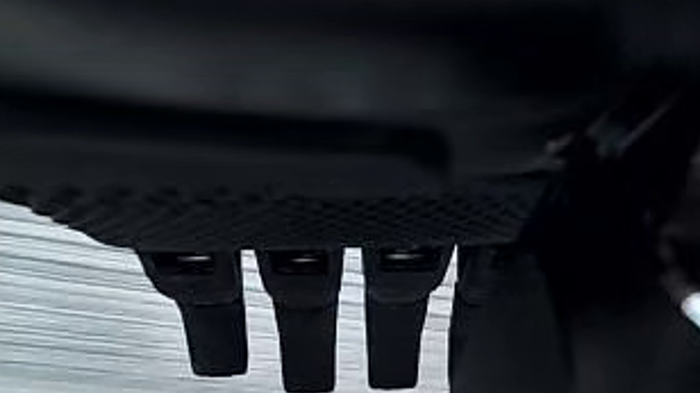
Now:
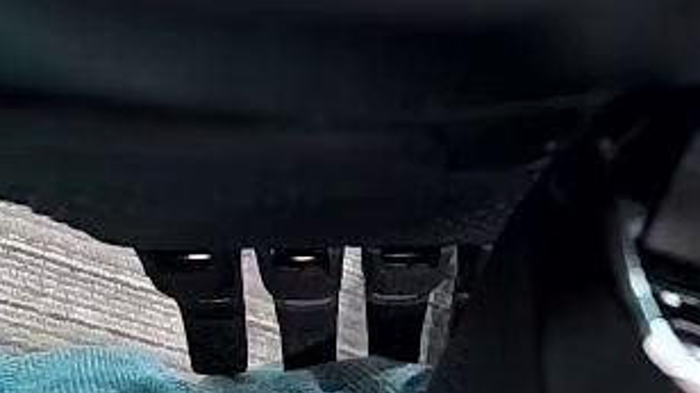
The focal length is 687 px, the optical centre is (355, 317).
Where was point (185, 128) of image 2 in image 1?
on the gripper
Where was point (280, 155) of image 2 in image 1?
on the gripper
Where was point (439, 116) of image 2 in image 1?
on the gripper
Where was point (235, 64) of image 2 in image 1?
on the gripper
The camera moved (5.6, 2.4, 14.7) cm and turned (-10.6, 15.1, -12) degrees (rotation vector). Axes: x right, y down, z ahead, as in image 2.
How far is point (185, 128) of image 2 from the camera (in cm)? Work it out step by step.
Same point in image 1: it moves with the camera, so can't triangulate
Depth ≈ 6.5 cm
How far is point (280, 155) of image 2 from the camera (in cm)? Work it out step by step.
Same point in image 1: it moves with the camera, so can't triangulate
Depth ≈ 7.4 cm
